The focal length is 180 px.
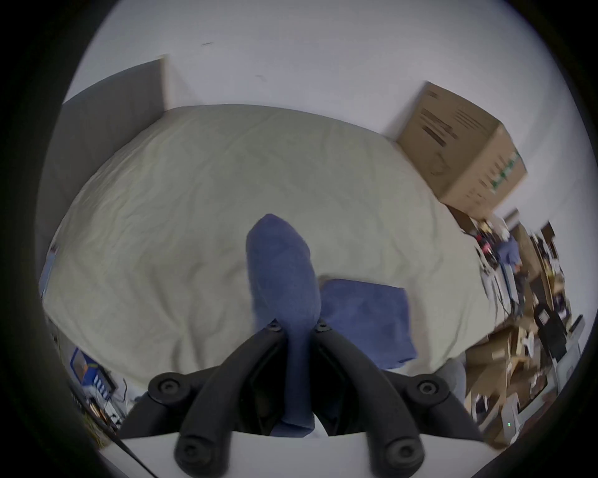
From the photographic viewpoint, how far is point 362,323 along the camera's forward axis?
0.266 m

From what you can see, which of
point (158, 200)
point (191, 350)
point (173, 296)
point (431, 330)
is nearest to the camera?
point (191, 350)

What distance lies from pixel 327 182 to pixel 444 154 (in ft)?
2.157

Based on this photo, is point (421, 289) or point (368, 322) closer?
point (368, 322)

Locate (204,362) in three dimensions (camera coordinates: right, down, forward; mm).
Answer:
(-141, 182, 196)

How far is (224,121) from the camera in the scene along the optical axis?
602 millimetres

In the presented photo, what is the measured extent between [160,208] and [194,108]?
79.9cm

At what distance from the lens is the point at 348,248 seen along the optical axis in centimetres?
36.6

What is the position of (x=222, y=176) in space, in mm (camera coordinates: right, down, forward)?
(-197, -162, 407)

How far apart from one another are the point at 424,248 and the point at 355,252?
24.6 centimetres

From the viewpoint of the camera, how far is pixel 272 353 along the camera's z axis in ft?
0.239

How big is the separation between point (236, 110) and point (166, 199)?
659 millimetres

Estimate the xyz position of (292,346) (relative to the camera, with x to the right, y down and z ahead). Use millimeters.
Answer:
(-4, 59, 86)

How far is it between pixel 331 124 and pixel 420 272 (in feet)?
2.656

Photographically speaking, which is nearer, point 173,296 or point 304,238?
point 173,296

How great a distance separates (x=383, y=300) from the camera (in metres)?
0.297

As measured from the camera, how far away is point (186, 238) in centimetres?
29.7

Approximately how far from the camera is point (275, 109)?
0.773 meters

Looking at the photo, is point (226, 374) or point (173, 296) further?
point (173, 296)

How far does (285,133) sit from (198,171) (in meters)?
0.379

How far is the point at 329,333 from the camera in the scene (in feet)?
0.273

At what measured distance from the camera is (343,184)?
48.8 centimetres

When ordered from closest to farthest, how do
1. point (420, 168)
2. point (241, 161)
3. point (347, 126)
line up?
point (241, 161) → point (420, 168) → point (347, 126)
